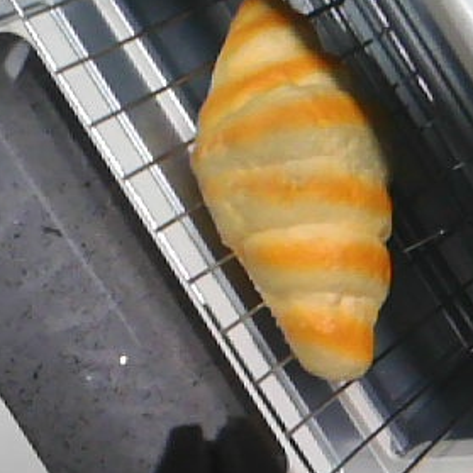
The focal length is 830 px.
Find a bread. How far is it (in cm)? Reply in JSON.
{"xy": [290, 166], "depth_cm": 28.9}
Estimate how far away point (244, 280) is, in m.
0.320
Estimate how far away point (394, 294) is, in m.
0.385
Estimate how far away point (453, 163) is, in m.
0.396
